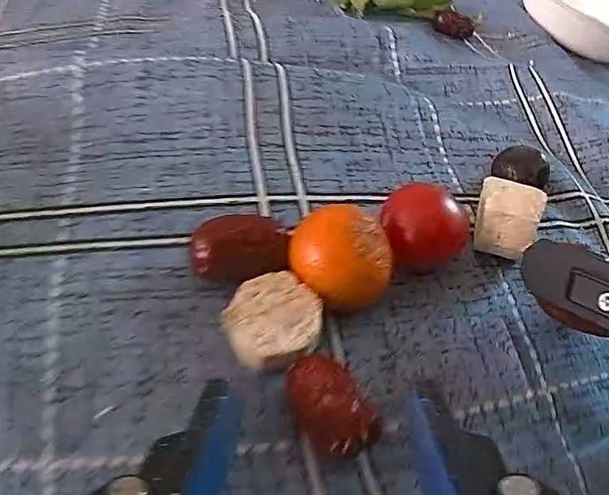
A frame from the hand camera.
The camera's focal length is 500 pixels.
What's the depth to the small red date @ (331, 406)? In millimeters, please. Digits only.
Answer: 121
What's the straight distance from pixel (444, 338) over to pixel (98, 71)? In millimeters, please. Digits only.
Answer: 168
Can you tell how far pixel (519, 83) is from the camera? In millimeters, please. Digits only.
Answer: 254
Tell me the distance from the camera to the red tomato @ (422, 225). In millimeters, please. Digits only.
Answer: 159
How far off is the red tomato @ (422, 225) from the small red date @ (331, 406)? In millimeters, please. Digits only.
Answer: 68
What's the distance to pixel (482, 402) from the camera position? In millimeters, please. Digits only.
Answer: 145
